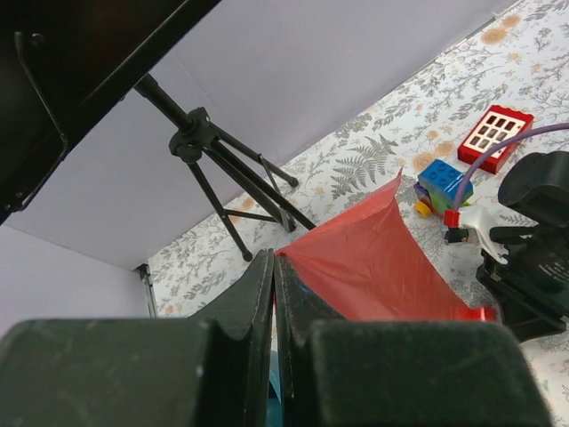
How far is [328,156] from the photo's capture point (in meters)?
0.703

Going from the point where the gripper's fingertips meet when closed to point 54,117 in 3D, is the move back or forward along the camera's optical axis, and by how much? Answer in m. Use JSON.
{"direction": "forward", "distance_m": 0.124}

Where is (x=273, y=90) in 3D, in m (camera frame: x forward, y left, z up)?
(0.616, 0.007, 0.223)

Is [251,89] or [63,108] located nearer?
[63,108]

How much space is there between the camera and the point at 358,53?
0.629 m

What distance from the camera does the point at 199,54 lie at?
522mm

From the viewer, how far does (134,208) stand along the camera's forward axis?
68.9cm

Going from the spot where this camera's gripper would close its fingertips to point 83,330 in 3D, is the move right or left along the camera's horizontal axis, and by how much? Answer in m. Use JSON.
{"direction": "left", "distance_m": 0.017}

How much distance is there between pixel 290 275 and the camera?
11.1 centimetres

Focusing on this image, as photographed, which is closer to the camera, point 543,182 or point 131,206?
point 543,182

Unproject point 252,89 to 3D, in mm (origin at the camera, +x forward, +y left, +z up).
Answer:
(598, 44, 218)

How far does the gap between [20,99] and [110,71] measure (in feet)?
0.226

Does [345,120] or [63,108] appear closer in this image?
[63,108]

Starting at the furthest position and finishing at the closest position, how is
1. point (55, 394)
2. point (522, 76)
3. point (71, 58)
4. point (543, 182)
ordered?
point (522, 76) > point (543, 182) > point (71, 58) > point (55, 394)

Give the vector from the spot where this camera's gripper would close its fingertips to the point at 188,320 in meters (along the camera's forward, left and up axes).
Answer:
(-0.115, 0.007, 0.008)

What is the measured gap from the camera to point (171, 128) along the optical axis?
597 mm

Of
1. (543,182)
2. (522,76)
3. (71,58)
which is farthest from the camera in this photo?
(522,76)

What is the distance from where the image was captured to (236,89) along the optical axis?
586 millimetres

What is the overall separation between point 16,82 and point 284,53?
41.5 centimetres

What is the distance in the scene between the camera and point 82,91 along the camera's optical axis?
27.9cm

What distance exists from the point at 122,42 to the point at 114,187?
16.06 inches

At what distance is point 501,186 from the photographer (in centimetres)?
35.3

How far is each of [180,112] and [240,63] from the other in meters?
0.220

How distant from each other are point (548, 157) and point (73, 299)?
720 mm

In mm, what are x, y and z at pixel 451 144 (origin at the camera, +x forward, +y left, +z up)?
(596, -299, 124)

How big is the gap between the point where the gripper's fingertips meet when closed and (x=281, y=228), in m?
0.530

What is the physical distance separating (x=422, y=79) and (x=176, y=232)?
0.607 meters
